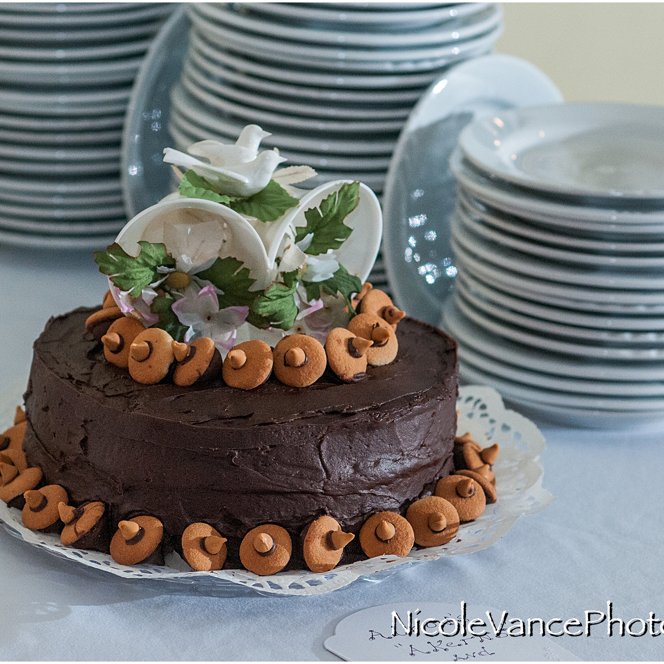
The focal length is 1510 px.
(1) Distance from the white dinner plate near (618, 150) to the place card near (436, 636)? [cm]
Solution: 40 cm.
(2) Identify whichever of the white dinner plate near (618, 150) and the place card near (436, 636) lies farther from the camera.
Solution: The white dinner plate.
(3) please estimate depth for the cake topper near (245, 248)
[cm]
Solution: 75 cm.
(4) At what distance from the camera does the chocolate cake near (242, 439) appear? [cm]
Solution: 71 cm.
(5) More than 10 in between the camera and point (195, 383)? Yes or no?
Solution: Yes.
